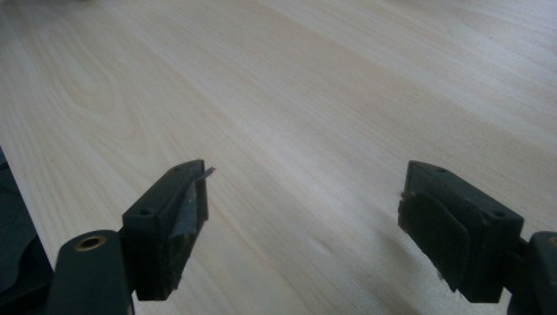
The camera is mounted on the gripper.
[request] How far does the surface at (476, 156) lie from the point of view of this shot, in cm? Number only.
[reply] 13
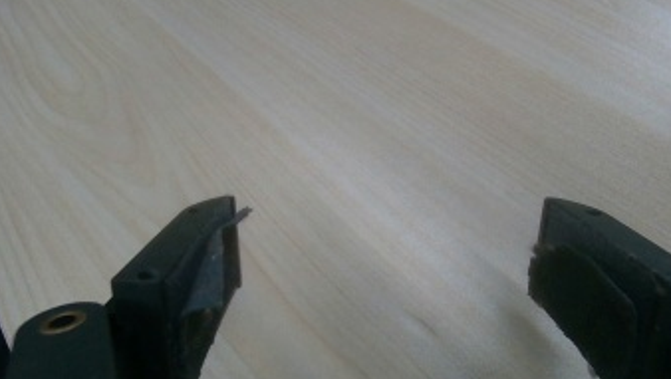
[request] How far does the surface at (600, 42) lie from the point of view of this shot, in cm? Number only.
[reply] 16
